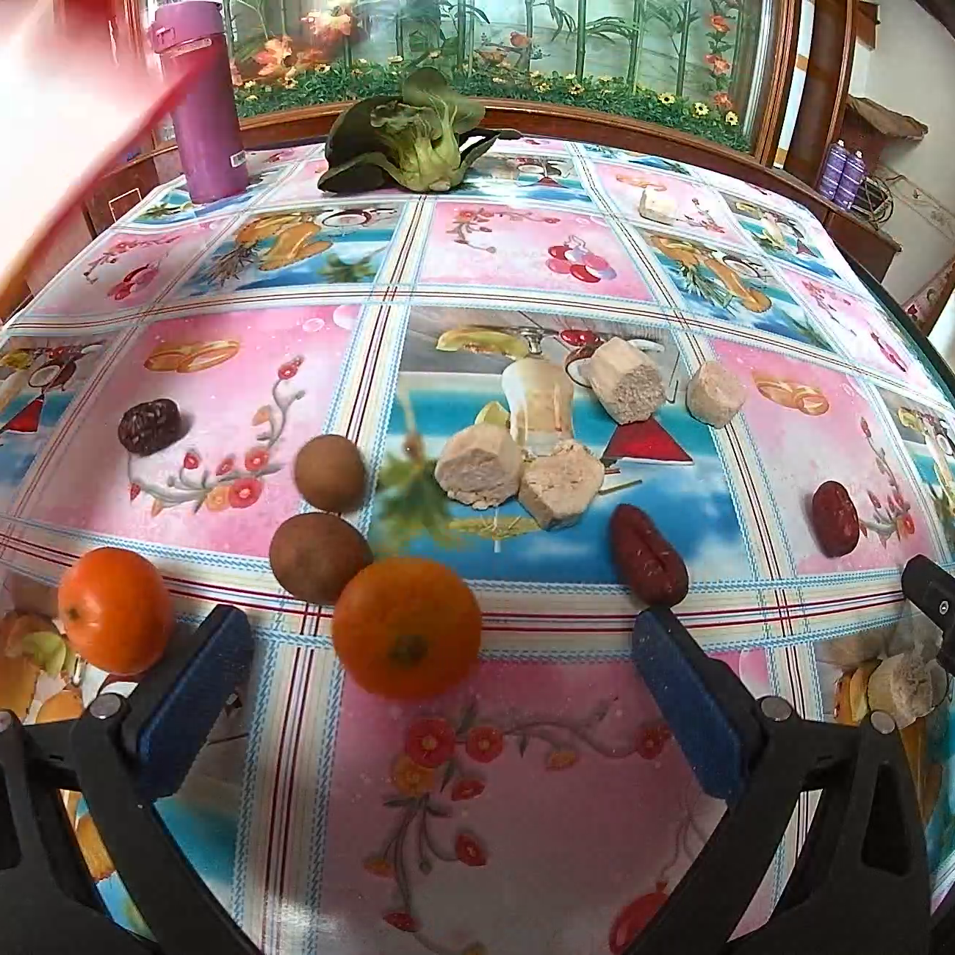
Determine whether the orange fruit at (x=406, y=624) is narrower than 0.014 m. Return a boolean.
False

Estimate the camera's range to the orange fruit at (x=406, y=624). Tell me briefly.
The depth of the orange fruit at (x=406, y=624) is 0.088 m.

